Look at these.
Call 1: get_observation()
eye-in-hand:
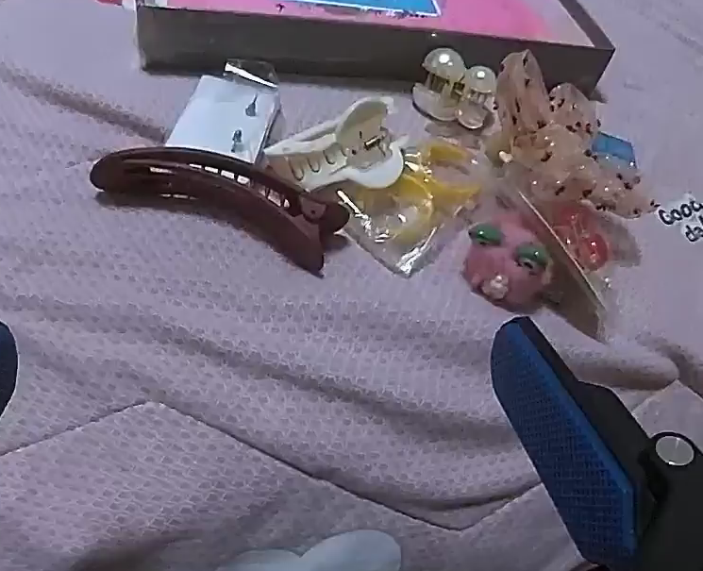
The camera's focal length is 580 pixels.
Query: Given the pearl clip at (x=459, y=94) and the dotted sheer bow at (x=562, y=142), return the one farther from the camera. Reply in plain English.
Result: The more distant is the pearl clip.
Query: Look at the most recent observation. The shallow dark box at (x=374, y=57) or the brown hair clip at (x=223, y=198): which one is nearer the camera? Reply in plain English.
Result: The brown hair clip is closer.
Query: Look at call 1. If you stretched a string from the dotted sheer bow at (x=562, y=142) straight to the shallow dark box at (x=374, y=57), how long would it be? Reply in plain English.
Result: Around 118 millimeters, point to point.
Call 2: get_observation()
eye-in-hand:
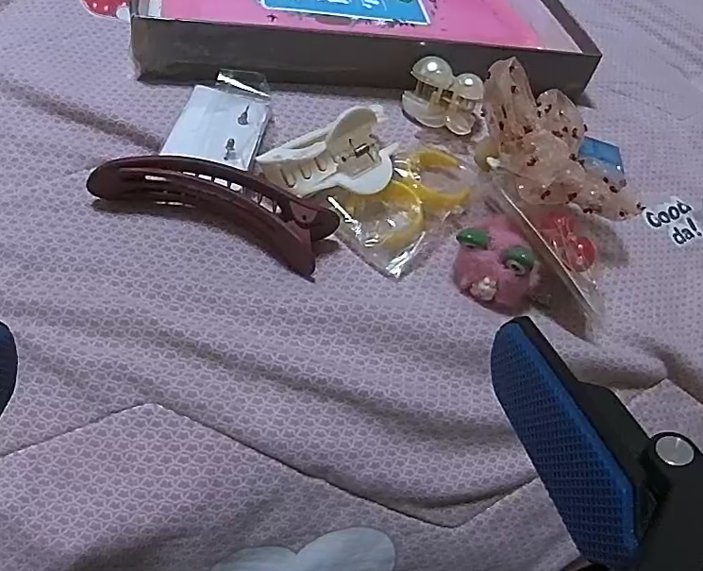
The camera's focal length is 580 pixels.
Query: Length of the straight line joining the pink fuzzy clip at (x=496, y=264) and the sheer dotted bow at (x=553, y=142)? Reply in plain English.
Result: I get 66 millimeters.
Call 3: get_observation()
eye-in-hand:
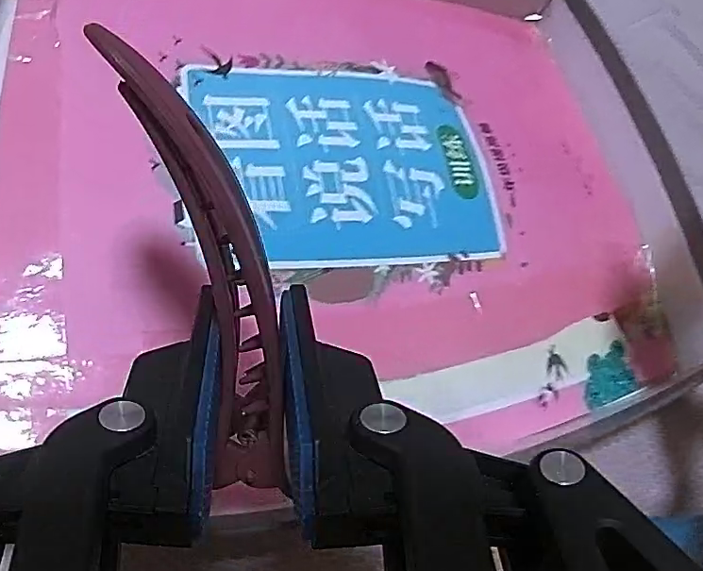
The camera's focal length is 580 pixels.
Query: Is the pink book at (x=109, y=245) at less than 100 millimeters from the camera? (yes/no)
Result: No.
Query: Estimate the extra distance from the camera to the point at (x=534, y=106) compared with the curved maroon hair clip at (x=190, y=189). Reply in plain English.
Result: That's about 175 millimeters.
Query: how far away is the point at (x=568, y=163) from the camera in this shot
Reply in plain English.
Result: Maybe 270 millimeters.
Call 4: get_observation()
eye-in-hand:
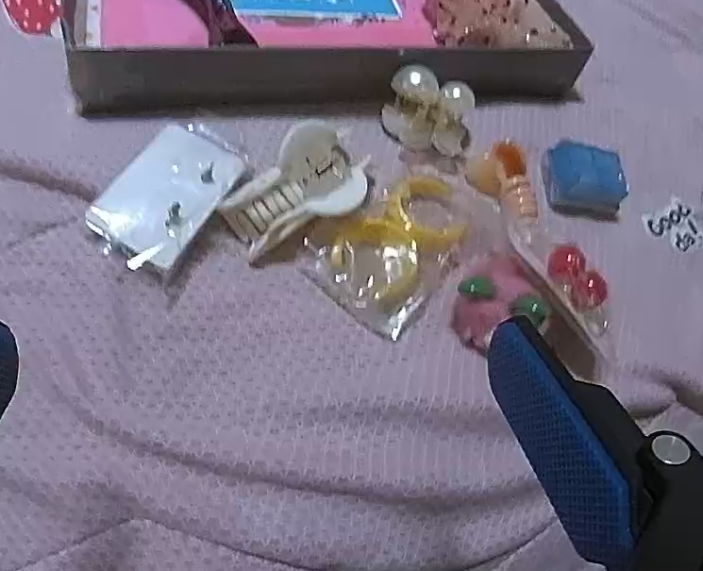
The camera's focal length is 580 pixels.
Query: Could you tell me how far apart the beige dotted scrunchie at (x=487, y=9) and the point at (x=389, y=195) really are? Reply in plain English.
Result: 146 millimeters
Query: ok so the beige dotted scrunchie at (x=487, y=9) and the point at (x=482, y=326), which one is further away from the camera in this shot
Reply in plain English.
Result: That would be the beige dotted scrunchie at (x=487, y=9).
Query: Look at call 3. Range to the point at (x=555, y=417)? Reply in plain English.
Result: Approximately 211 millimeters.
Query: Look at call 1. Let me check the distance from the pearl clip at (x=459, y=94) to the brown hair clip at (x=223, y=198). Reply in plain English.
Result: The distance is about 144 millimeters.
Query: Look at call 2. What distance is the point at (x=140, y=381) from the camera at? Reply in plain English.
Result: The depth is 202 millimeters.
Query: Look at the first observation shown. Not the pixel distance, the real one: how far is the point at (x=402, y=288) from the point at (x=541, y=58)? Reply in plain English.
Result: About 187 millimeters, straight-line.
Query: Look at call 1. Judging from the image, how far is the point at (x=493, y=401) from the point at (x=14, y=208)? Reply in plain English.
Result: Approximately 215 millimeters.
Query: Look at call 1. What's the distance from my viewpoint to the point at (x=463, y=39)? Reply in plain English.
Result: 303 millimeters or so.
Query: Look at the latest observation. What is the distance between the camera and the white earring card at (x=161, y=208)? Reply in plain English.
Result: 217 millimeters or so.
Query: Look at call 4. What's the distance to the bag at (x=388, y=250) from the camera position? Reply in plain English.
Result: I'd say 243 millimeters.
